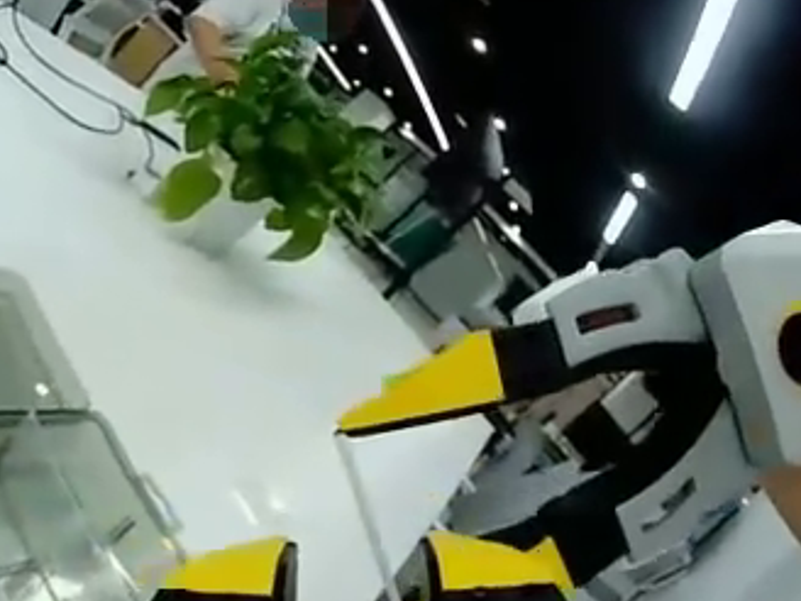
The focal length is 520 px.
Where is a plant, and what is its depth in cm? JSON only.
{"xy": [262, 130], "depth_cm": 61.7}
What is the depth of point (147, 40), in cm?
383.7
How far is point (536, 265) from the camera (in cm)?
547.2
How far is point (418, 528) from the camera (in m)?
0.584
